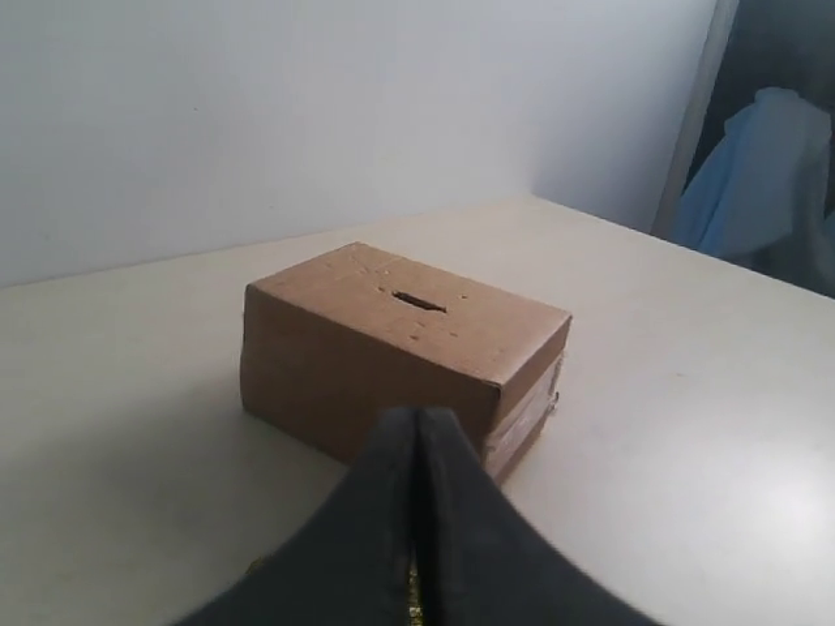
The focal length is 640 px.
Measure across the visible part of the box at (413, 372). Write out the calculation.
Actual span ≈ 23.5 cm
Opposite edges: (244, 316), (547, 417)
Span in pixels = √((547 − 244)² + (417 − 316)²) = 319 px
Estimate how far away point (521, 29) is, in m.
0.959
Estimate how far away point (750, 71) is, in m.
1.776
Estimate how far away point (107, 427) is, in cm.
45.4
